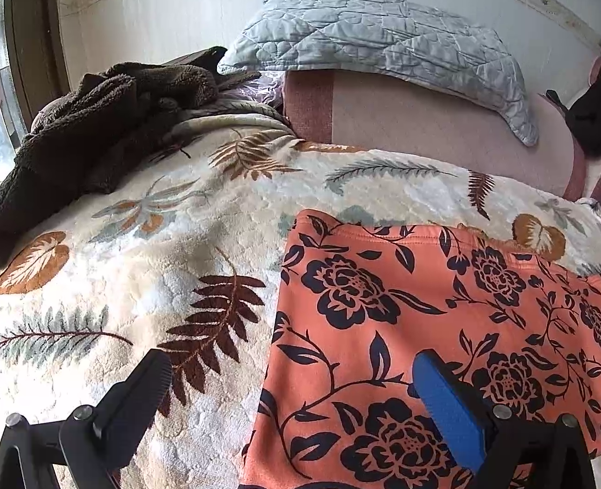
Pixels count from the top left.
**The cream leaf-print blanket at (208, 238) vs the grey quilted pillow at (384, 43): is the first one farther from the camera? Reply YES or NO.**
NO.

